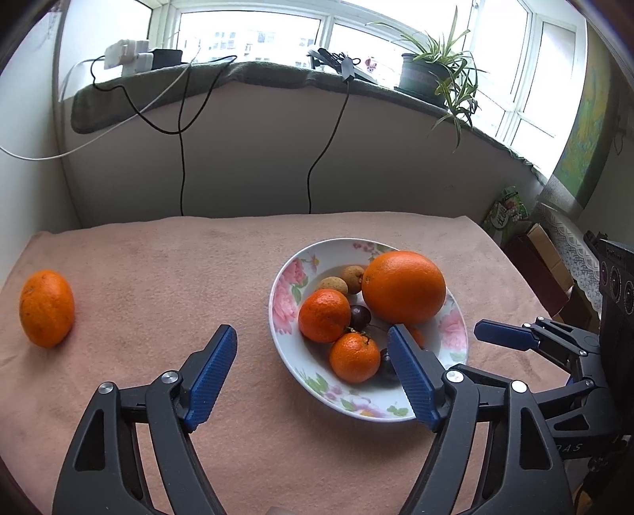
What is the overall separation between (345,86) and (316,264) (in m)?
0.317

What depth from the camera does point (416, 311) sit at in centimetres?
18.3

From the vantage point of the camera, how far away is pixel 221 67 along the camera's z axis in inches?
10.13

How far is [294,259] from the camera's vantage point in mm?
212

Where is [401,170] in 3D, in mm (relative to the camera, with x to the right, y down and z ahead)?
(195, -203, 482)

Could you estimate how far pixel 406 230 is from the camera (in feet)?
1.126

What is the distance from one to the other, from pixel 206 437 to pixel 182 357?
0.066 metres

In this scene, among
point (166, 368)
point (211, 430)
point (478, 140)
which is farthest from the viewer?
point (478, 140)

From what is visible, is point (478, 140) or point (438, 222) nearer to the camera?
point (438, 222)

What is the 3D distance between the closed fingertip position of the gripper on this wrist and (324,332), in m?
0.038

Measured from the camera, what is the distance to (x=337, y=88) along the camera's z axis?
12.89 inches

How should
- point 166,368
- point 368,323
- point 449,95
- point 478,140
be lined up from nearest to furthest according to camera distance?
point 166,368 < point 368,323 < point 449,95 < point 478,140

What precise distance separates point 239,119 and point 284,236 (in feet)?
0.701

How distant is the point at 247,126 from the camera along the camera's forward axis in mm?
334

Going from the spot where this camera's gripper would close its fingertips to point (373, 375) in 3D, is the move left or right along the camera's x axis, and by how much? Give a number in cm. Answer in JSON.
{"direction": "right", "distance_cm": 4.7}

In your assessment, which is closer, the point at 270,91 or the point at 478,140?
the point at 270,91

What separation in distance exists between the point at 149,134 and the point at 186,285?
279mm

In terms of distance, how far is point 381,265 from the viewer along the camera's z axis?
18.9 centimetres

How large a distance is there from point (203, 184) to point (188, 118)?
121 millimetres

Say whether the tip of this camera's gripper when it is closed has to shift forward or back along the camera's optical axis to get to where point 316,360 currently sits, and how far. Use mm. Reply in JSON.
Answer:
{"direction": "forward", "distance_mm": 35}

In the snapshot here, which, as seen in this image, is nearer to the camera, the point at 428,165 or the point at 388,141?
the point at 388,141

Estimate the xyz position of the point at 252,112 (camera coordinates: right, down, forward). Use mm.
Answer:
(-93, -236, 321)

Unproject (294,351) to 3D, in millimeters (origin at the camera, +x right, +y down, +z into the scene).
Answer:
(-12, 60, 158)

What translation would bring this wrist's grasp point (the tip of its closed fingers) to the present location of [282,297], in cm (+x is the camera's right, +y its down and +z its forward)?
(-2.3, -0.8, 5.6)

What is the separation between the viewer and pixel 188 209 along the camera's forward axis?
1.309ft

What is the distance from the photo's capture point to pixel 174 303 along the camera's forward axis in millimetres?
191

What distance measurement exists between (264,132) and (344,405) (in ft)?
1.257
